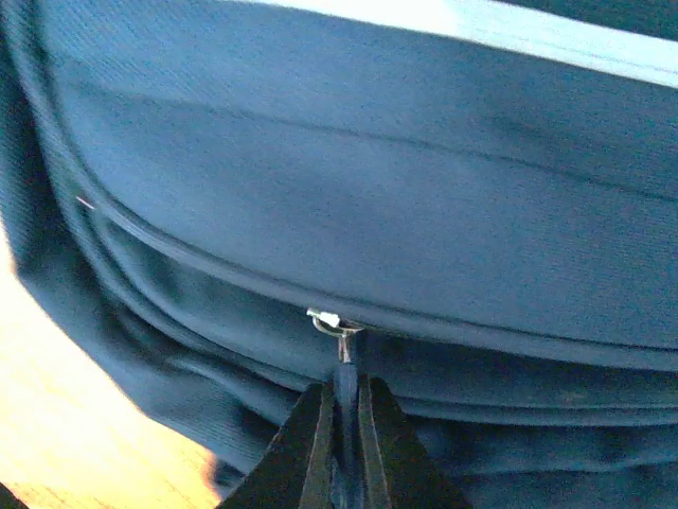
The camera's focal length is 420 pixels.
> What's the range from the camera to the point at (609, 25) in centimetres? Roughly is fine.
9 centimetres
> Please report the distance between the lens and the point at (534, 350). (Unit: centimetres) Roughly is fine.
10 centimetres
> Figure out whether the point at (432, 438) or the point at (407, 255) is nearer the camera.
the point at (407, 255)
